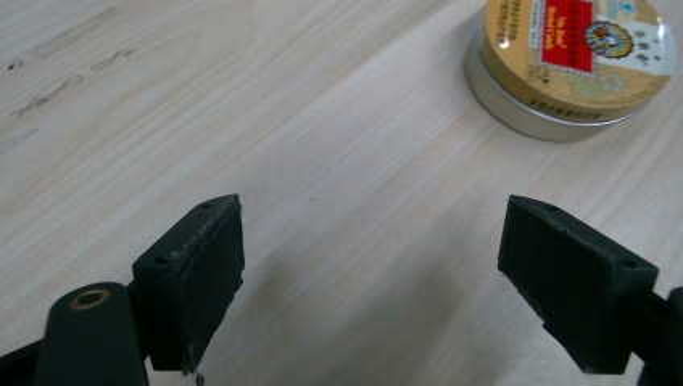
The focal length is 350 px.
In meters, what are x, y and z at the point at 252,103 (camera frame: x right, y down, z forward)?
(-0.037, -0.037, 0.143)

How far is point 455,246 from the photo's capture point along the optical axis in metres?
0.124

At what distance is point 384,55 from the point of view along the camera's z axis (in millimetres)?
154

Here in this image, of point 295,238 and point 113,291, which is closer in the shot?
point 113,291

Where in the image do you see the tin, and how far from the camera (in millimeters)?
[574, 65], 123 millimeters

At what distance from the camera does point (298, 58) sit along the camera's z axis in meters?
0.152

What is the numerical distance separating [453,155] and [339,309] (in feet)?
0.239

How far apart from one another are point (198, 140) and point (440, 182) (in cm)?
9.5

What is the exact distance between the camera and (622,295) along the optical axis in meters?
0.063

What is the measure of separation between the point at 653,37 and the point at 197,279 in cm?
17.3

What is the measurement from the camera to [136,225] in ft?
0.405

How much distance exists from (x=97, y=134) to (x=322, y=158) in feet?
0.292

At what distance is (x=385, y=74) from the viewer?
5.90 inches

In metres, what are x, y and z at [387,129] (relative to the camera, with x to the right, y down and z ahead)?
(0.018, -0.026, 0.140)

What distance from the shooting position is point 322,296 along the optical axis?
11.7 cm

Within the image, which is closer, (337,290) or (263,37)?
(337,290)

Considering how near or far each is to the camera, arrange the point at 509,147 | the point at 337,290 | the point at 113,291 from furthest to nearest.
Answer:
1. the point at 509,147
2. the point at 337,290
3. the point at 113,291

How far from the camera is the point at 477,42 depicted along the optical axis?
135 mm
